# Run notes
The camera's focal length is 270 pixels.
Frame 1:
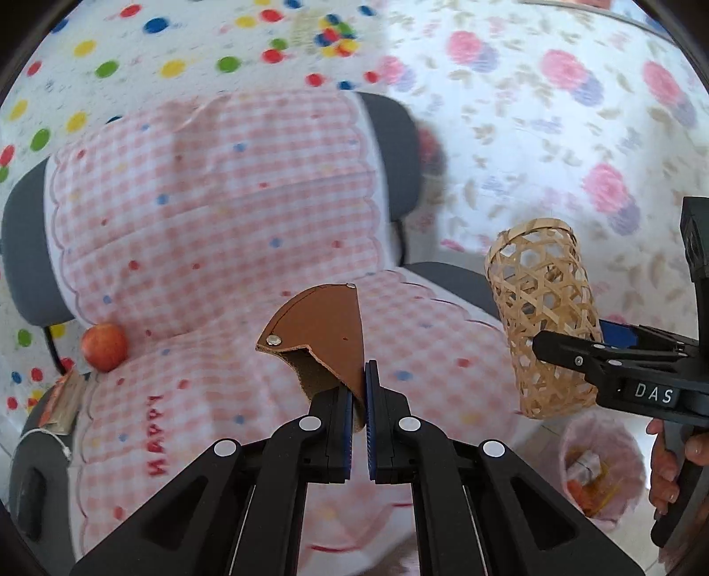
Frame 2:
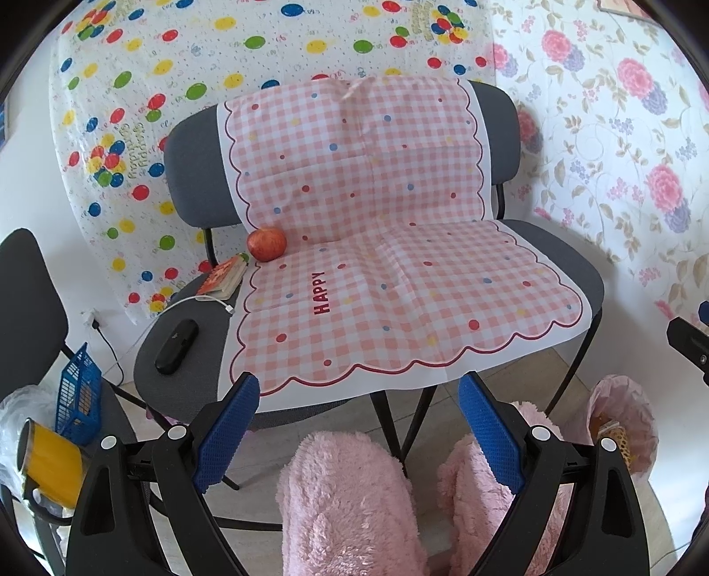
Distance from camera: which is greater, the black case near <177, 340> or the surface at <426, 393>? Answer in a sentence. The surface at <426, 393>, it's more distant.
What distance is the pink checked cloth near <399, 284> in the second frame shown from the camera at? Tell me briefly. Close to 41.0cm.
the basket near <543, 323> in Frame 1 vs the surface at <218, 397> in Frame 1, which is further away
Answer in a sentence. I'd go with the surface at <218, 397> in Frame 1.
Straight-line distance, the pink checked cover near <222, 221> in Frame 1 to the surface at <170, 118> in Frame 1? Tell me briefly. Straight line: 18.5cm.
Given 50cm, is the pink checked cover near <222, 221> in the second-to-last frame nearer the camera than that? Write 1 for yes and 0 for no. 1
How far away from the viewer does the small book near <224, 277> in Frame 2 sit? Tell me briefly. Close to 45.3cm.
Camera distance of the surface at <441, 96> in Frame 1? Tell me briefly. Close to 53.4cm.
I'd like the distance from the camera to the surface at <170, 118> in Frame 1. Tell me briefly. About 24.8cm.
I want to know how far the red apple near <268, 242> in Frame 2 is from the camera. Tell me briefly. Estimated at 51.1cm.
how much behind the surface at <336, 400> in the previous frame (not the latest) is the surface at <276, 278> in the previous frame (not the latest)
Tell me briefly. Around 33.9cm, I think.
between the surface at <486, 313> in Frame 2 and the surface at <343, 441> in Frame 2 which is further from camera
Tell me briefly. Farther: the surface at <486, 313> in Frame 2
